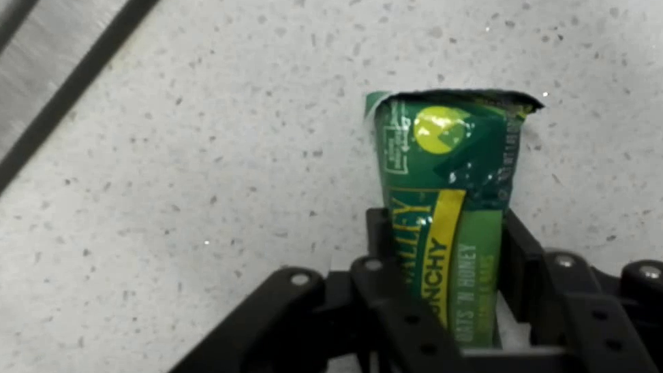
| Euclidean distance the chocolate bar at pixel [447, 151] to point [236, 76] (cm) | 7.7 |
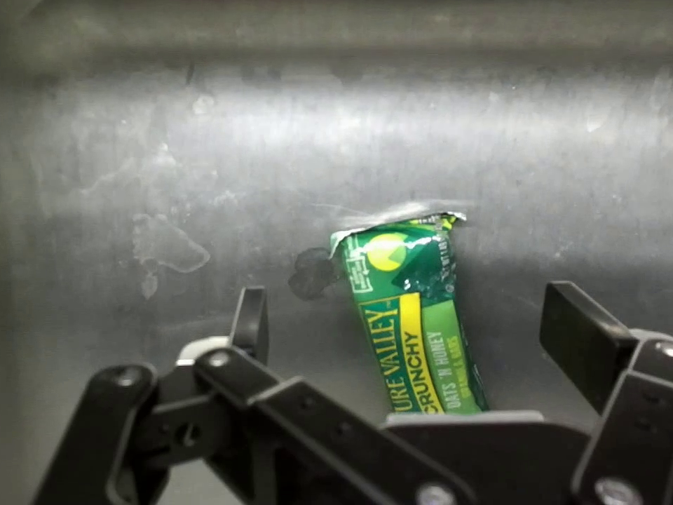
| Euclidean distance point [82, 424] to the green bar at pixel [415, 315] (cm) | 13.1 |
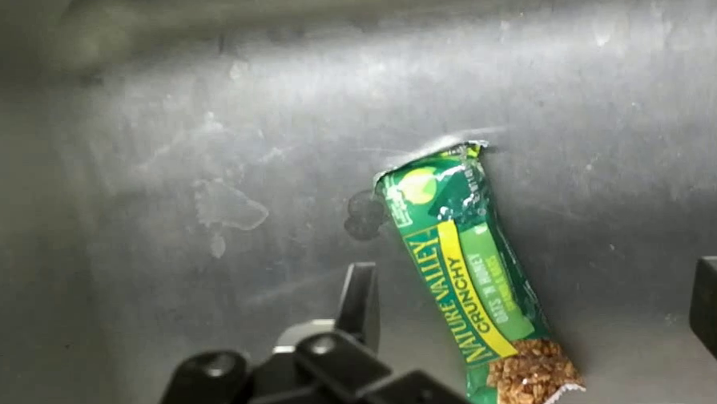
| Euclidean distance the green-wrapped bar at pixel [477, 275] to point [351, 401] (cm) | 15.0 |
